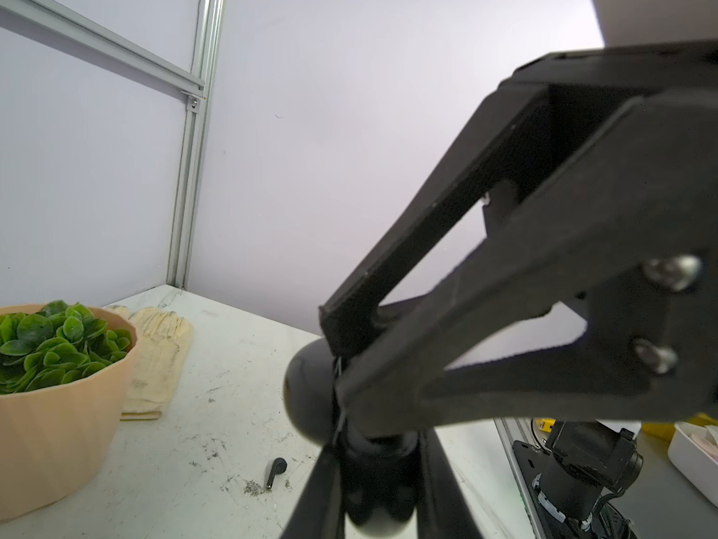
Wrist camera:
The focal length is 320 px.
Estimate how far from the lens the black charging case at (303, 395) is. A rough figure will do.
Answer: 9 cm
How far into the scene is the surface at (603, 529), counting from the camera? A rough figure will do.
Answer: 39 cm
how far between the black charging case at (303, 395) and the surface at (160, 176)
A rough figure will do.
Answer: 71 cm
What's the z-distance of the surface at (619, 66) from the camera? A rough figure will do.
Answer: 7 cm
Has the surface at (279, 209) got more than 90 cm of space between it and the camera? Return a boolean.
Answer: false
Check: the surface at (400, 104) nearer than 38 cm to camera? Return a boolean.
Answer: false
